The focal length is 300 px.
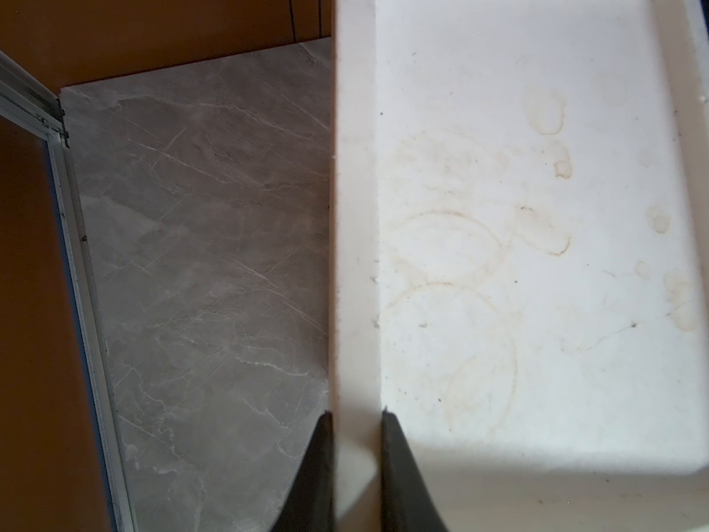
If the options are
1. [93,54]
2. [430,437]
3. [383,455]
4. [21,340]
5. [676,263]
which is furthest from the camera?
[93,54]

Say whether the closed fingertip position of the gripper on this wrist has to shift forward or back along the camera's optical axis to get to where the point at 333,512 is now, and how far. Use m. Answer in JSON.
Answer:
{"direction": "back", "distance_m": 0.035}

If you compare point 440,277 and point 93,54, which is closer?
point 440,277

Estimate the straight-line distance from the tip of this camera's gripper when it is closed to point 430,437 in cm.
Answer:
2.8

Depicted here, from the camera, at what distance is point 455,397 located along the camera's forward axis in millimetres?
112

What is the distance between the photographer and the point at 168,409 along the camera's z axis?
344mm

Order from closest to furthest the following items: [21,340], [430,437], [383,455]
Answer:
[383,455]
[430,437]
[21,340]

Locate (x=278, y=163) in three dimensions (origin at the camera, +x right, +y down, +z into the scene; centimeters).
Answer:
(-9.7, -12.4, 38.3)

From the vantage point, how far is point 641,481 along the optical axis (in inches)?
4.43

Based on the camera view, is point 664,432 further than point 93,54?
No

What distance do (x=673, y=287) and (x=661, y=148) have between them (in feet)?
0.20

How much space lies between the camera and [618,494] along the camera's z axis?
110mm

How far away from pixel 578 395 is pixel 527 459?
3.2 cm

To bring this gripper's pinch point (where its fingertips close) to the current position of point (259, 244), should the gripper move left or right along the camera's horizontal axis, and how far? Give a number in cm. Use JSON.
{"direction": "left", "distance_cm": 12.0}

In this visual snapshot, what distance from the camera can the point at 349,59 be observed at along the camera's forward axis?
95mm

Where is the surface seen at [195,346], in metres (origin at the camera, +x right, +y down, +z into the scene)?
(-0.185, 0.087, 0.352)

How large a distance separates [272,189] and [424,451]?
338 millimetres

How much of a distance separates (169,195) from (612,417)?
439 mm

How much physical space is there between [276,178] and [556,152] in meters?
0.32

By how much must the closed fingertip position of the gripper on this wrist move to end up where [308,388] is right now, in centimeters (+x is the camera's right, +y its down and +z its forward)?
(-5.7, 8.5, 25.7)

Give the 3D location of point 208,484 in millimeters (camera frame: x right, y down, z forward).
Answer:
(-161, 226, 337)

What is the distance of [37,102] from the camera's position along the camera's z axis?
372mm

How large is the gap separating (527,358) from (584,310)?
32 millimetres

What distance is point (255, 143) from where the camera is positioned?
0.39 metres

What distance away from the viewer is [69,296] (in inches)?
14.16

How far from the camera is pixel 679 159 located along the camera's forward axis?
13.2cm
